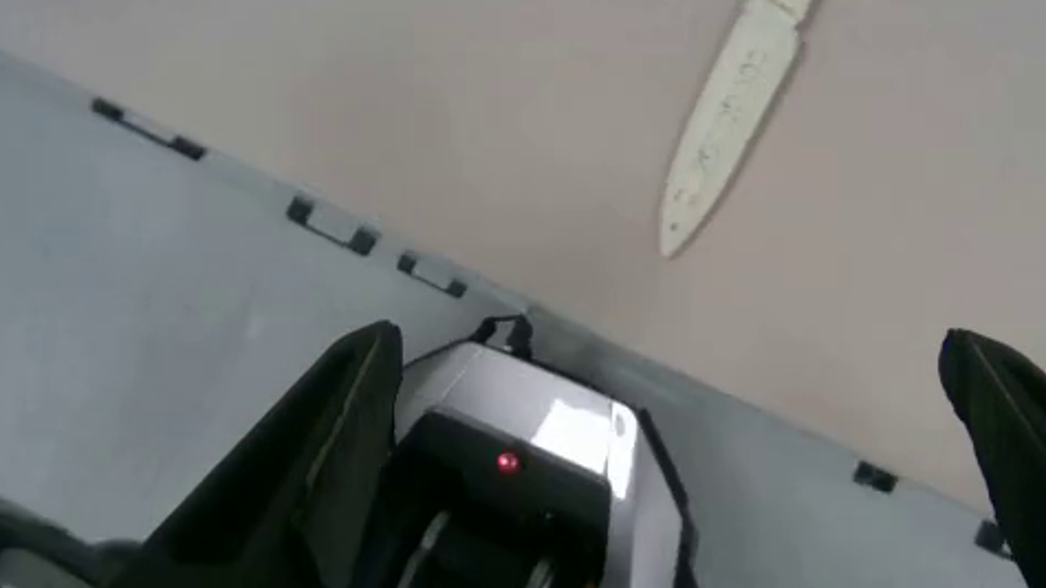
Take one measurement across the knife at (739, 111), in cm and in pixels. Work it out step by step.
Actual size ≈ 2.6 cm
Edges: (701, 93), (763, 122)
Size in pixels = √((763 - 701)² + (122 - 93)²) = 68 px
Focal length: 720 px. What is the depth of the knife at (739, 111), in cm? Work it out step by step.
Distance = focal length × actual size / size in pixels = 720 × 2.6 / 68 = 27.5 cm
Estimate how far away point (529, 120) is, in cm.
28.8
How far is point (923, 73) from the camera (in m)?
0.261
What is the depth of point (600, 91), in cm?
28.0
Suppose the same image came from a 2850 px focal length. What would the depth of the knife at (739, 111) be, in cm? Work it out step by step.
Distance = focal length × actual size / size in pixels = 2850 × 2.6 / 68 = 109.0 cm
